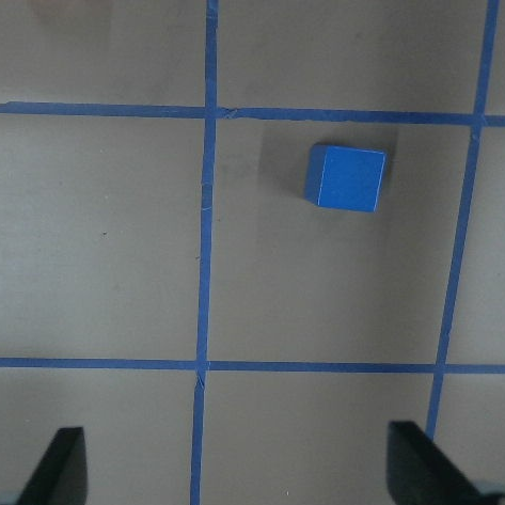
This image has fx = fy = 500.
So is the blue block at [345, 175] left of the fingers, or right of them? Relative to the gripper, the blue block at [345, 175] is on the right.
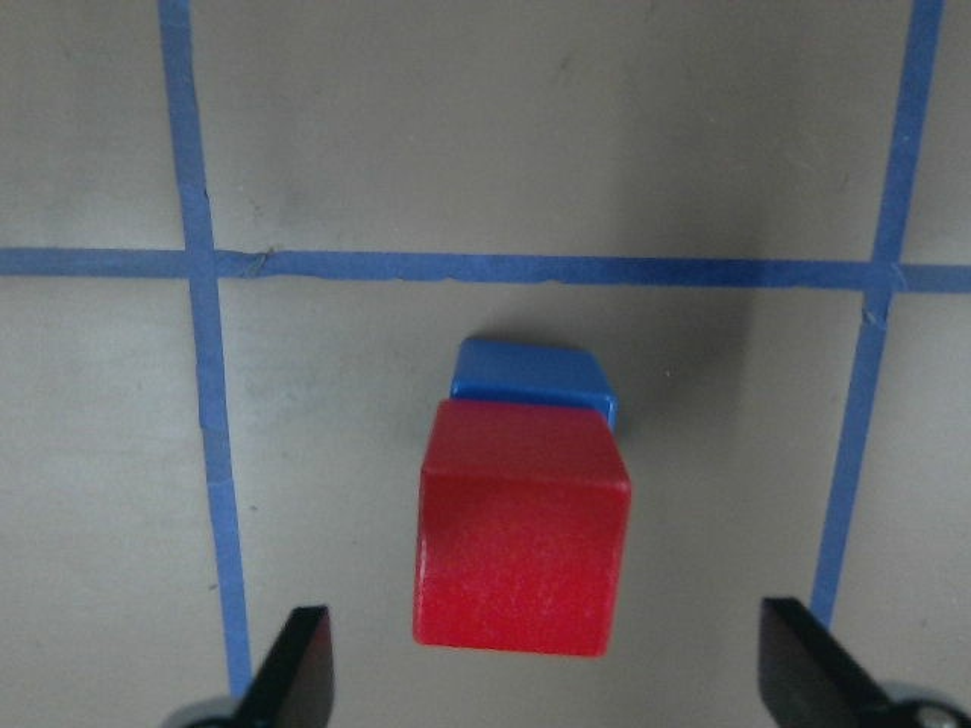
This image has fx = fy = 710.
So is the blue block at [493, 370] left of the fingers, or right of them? Relative to the gripper, the blue block at [493, 370] is on the left.
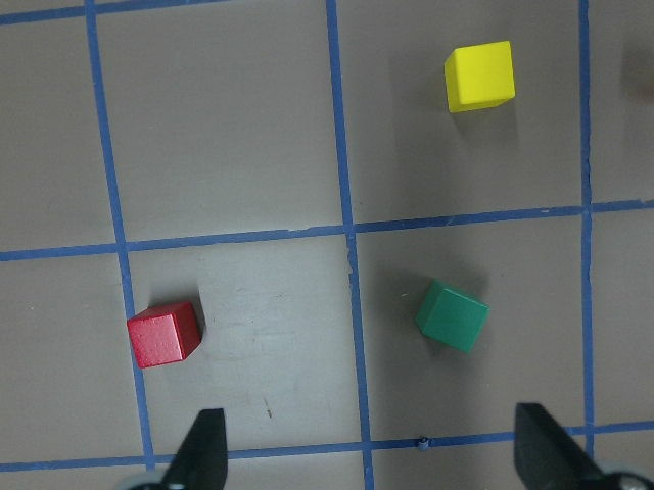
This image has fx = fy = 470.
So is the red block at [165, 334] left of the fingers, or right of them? Relative to the gripper, the red block at [165, 334] is on the left.
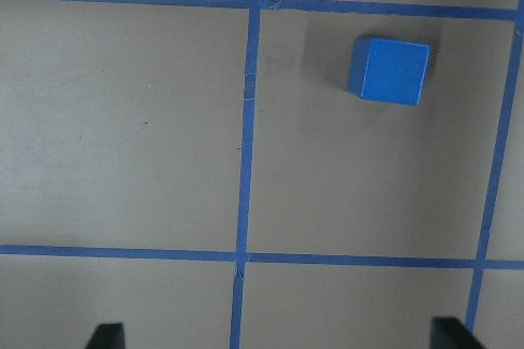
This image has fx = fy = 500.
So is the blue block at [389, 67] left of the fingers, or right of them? Relative to the gripper, the blue block at [389, 67] is on the right.
